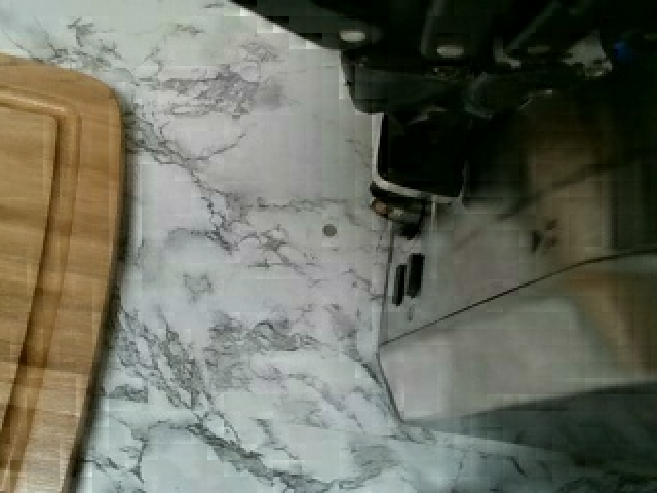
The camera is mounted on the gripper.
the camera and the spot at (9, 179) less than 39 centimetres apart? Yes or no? Yes
